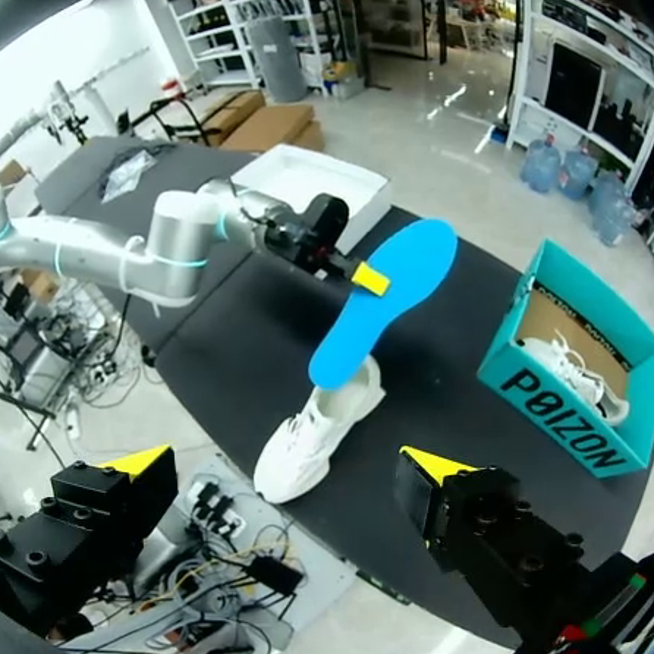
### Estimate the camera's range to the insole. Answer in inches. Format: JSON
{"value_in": 14.1}

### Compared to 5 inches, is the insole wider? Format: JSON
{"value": false}

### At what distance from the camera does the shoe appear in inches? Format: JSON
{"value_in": 16.8}

